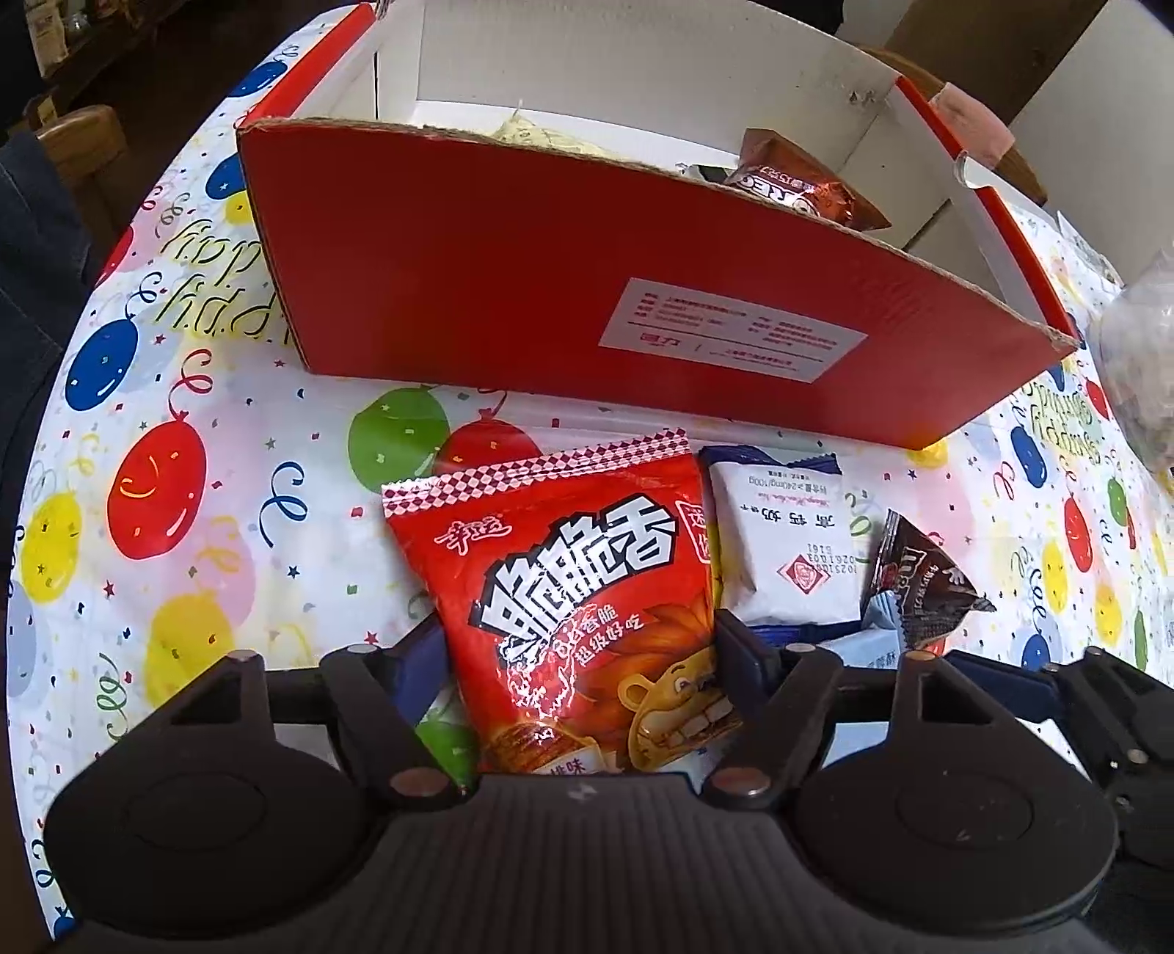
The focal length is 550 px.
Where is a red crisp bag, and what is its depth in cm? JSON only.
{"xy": [564, 571], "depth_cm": 14.5}
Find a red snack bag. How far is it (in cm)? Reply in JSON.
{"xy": [776, 170], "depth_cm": 17.9}
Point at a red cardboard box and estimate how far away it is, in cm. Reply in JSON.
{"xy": [470, 260], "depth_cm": 13.0}
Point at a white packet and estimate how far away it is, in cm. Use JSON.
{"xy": [789, 555], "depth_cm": 18.1}
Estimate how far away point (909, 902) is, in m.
0.035
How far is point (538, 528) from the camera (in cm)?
15.1
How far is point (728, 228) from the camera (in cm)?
11.5
